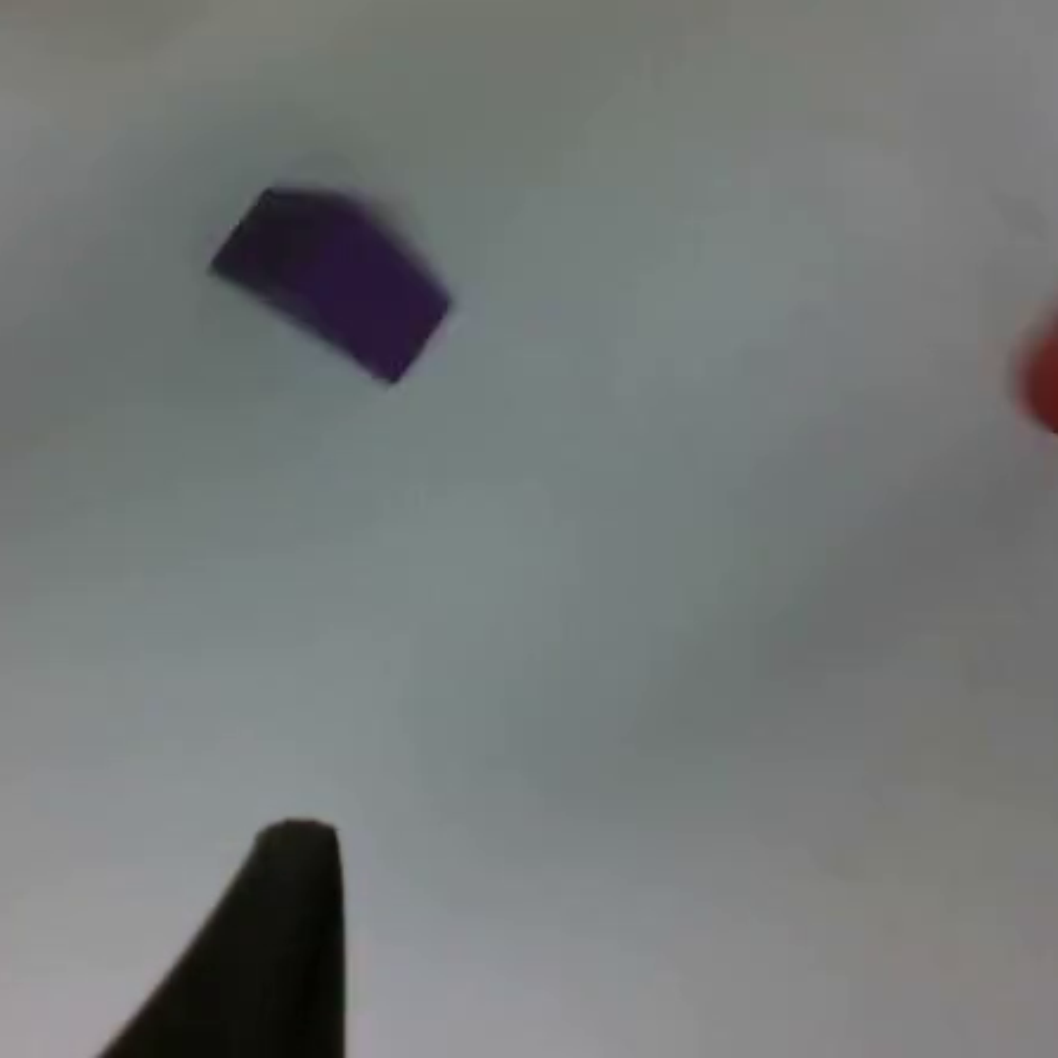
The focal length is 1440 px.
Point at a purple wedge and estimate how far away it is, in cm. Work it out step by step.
Location: (334, 282)
Opposite edges: (247, 212), (434, 333)
Span in the image = √((434 - 247)² + (333 - 212)²) = 223 px
Actual span ≈ 5.8 cm
Distance = focal length · actual span / span in the image = 1440 · 5.8 / 223 = 37.5 cm
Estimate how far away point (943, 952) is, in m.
0.323
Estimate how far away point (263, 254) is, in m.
0.359
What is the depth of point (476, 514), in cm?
35.1
